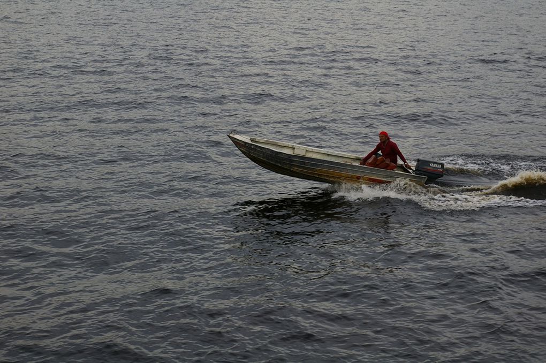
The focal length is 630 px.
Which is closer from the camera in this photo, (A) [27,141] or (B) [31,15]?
(A) [27,141]

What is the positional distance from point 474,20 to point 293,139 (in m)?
36.2

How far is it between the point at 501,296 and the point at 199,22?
4493 centimetres

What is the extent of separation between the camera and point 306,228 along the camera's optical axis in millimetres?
21219

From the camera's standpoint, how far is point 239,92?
37.1 meters

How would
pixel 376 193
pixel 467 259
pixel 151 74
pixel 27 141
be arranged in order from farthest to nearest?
1. pixel 151 74
2. pixel 27 141
3. pixel 376 193
4. pixel 467 259

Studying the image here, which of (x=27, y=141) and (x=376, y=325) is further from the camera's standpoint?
(x=27, y=141)

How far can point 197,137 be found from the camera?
30.1m

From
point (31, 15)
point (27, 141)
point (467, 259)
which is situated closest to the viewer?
point (467, 259)

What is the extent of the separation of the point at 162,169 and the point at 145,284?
8.96m

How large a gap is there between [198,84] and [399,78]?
12.9 metres

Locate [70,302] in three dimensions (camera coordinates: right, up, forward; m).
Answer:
(-5.55, -3.31, 17.16)

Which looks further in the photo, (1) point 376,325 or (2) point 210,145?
(2) point 210,145

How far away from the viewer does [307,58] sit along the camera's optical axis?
147ft

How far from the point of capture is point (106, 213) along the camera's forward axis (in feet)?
72.8

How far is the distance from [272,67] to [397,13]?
2529 cm

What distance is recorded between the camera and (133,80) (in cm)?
3881

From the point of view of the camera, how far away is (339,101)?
35688 millimetres

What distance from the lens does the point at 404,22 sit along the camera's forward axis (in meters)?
58.3

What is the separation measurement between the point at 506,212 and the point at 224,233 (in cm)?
989

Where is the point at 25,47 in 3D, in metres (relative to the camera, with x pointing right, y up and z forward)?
(-18.12, 9.79, 45.91)

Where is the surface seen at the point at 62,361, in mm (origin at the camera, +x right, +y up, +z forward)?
(-5034, -4305, 14961)

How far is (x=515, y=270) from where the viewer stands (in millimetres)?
18469
